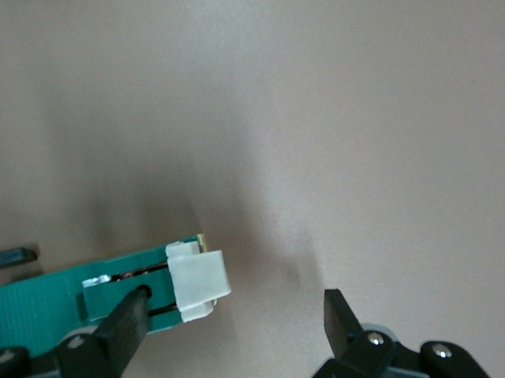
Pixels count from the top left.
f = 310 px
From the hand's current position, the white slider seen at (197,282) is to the left.
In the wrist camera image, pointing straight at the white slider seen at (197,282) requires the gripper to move up.
